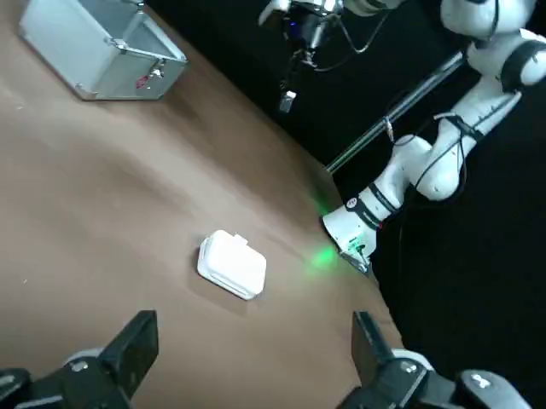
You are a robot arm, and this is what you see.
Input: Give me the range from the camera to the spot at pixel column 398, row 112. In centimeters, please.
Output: 147.4cm
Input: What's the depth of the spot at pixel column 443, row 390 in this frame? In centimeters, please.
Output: 9.4cm
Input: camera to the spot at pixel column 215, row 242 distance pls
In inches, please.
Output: 20.0in
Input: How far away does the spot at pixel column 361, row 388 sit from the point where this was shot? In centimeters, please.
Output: 8.1cm
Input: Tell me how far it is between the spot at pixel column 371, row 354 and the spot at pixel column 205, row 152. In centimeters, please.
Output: 72.9cm
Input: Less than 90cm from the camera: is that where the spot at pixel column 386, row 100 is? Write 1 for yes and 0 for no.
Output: 0
